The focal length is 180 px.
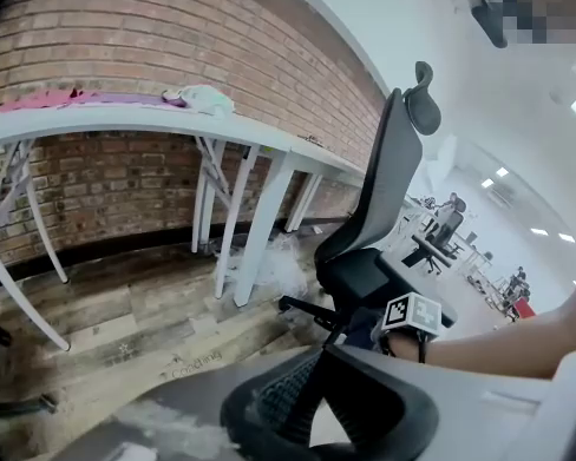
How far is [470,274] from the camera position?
311.2cm

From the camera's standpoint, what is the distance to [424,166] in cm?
265.8

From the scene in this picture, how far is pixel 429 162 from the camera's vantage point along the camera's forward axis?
2612 mm

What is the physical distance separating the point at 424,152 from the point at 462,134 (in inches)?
29.44

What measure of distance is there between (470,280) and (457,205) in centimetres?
276.8

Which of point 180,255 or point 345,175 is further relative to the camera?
point 180,255

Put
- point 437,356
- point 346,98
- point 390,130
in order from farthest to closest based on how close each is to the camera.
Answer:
1. point 346,98
2. point 390,130
3. point 437,356

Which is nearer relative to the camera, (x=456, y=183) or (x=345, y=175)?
(x=345, y=175)

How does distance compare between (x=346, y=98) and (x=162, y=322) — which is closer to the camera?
(x=162, y=322)

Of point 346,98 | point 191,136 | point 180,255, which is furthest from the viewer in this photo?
point 346,98

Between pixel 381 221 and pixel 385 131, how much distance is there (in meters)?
0.33

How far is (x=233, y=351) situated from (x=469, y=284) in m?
4.99

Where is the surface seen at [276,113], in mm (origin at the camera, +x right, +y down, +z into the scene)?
(-80, -665, 959)

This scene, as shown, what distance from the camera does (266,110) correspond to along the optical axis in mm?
914

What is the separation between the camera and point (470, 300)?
211.9 cm

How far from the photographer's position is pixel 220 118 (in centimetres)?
40.7

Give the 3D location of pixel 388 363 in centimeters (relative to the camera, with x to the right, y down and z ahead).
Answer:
(4.8, 6.5, 6.3)

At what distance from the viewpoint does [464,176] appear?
12.191 feet

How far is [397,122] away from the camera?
0.42 metres

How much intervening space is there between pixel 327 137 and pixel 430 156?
2216 mm

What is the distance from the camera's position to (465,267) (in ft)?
10.56

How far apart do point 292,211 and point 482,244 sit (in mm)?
5620

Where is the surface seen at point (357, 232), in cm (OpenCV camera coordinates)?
(20.4, 0.4, 50.5)
